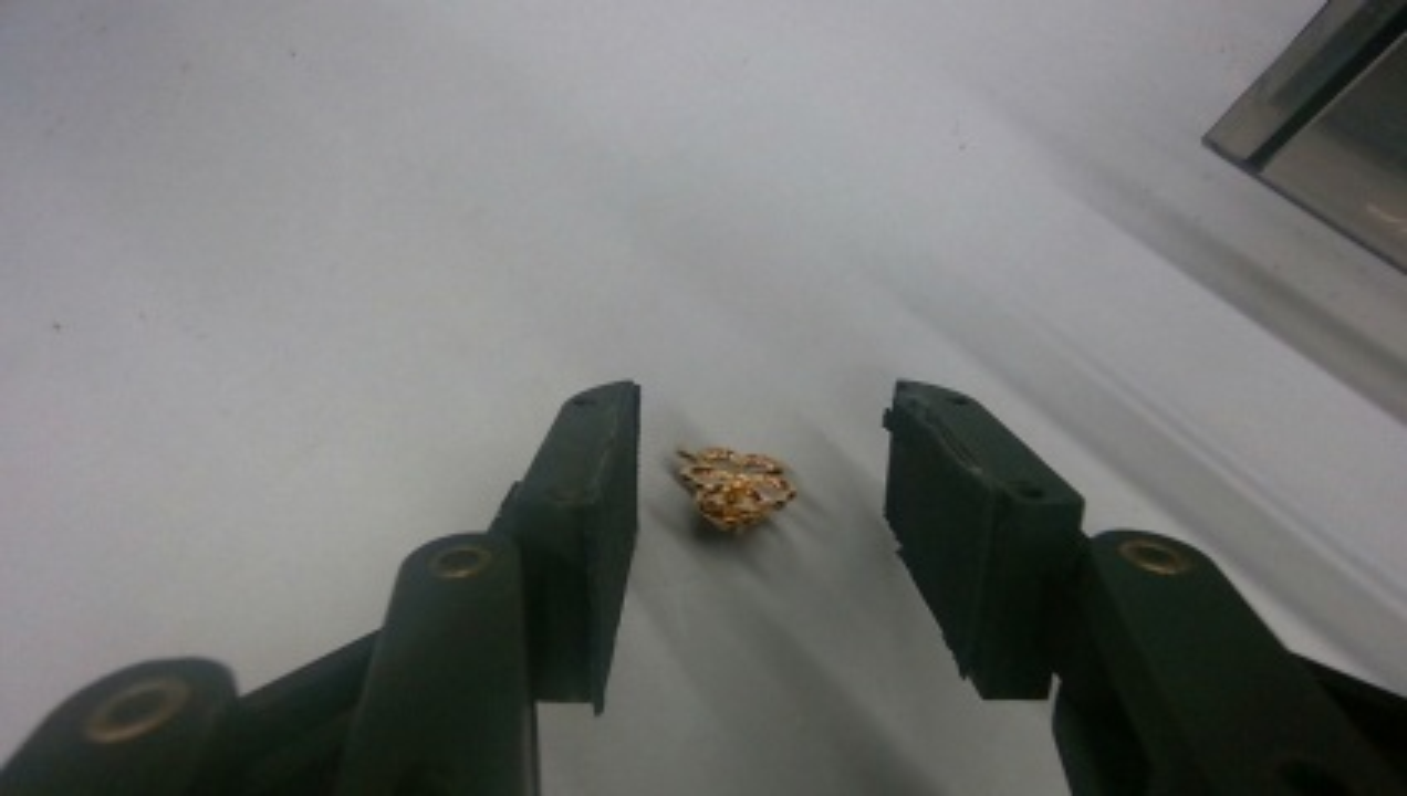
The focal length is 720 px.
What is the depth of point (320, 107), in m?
0.148
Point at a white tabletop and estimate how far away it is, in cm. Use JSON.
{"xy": [333, 250], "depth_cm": 13.5}
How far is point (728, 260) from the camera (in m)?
0.133
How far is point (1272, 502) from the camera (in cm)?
11.5
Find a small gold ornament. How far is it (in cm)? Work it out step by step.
Position in the image: (738, 485)
Edges: (736, 452), (736, 532)
Size in pixels = 532 - 452 = 80 px
True size: about 1.3 cm
Distance from the camera = focal length * true size / size in pixels = 720 * 1.3 / 80 = 11.7 cm
